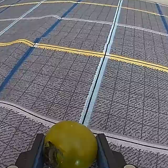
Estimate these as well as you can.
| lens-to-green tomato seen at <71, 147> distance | 9.4 cm |
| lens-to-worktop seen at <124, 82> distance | 16.9 cm |
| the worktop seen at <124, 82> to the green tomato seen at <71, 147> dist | 10.5 cm |
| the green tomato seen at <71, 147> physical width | 3.7 cm |
